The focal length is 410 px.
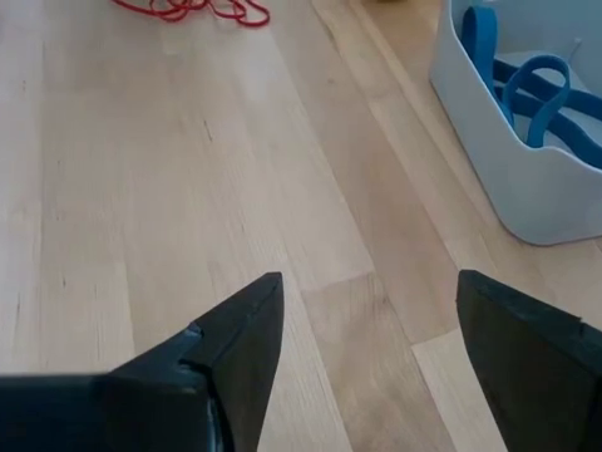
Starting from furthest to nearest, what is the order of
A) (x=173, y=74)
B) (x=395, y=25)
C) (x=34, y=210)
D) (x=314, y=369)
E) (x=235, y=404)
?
(x=395, y=25), (x=173, y=74), (x=34, y=210), (x=314, y=369), (x=235, y=404)

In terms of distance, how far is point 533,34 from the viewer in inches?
12.75

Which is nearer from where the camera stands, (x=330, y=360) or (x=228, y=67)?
(x=330, y=360)

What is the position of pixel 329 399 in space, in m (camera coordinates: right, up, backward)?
(0.014, -0.088, -0.206)

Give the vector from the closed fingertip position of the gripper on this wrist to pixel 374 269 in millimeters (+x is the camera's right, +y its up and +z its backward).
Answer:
(27, -8, -135)

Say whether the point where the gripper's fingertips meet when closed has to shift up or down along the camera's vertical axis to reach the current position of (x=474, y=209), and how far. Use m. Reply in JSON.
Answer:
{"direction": "up", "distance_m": 0.030}

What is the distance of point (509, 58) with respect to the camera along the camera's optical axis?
1.093 feet

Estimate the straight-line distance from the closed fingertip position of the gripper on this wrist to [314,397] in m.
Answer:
0.120

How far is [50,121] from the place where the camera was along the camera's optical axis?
1.019 ft

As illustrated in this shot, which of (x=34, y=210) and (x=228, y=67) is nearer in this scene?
(x=34, y=210)

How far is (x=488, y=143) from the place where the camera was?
0.250m

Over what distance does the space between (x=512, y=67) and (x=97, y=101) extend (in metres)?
0.322

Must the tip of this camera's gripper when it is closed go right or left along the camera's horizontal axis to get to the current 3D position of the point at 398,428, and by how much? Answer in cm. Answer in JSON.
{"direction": "right", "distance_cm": 3.1}

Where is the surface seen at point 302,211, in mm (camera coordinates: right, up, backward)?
(2, 9, -265)

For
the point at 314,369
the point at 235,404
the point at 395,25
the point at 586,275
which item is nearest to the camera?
the point at 235,404

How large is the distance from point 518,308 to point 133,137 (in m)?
0.287

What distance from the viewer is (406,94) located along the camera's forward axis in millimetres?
321

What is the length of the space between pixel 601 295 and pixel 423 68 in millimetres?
218

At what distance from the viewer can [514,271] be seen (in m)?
0.240

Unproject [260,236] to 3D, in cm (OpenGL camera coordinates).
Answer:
(-2.5, -0.7, -25.6)

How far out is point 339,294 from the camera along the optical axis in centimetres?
23.5

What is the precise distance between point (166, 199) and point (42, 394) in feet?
0.809

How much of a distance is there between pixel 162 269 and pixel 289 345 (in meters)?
0.088

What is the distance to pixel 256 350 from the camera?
0.269 ft

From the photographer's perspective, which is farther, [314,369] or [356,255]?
[356,255]

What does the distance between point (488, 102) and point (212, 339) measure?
9.11 inches

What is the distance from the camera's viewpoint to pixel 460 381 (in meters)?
0.209
